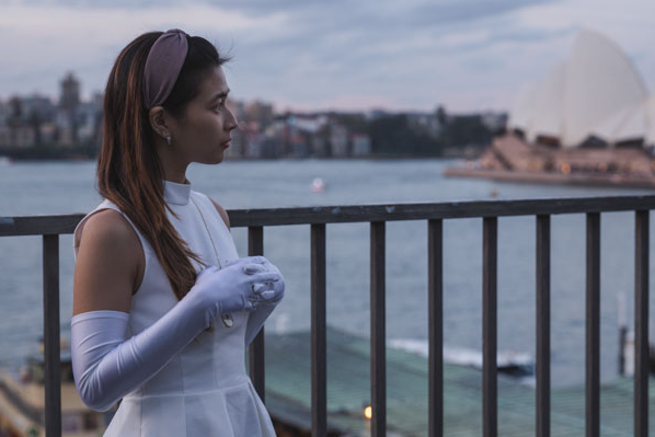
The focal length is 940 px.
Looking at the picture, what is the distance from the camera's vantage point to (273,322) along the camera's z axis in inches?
1238

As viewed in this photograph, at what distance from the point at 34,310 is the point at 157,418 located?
2955 cm

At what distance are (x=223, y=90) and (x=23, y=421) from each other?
17.6 metres

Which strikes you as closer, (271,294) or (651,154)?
(271,294)

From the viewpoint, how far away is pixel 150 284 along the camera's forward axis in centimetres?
113

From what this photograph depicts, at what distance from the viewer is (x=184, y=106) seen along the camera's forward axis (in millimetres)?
1168

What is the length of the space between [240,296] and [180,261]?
3.8 inches

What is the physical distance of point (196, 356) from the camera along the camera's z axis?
3.73ft

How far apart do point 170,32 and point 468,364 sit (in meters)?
20.1

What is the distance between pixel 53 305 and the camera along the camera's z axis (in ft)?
4.67

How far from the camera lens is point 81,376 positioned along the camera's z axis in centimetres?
109

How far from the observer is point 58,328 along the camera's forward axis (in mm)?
1457

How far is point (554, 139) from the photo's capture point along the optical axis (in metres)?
64.8

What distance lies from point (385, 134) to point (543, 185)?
44.7 feet

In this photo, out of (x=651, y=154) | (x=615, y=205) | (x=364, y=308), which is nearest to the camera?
(x=615, y=205)

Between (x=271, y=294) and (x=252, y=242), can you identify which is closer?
(x=271, y=294)

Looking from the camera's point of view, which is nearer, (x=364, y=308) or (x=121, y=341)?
(x=121, y=341)

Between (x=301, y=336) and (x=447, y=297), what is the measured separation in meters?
12.7

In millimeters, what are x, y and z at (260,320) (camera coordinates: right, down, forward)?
(-86, 131, 1221)

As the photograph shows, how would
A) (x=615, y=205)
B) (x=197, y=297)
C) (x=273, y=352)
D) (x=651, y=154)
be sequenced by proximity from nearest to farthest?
1. (x=197, y=297)
2. (x=615, y=205)
3. (x=273, y=352)
4. (x=651, y=154)

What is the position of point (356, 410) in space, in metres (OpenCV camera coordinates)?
(0.41, 2.69, 13.21)

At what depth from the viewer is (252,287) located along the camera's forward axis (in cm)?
111

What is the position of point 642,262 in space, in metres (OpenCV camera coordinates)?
(0.64, 0.09, 1.88)
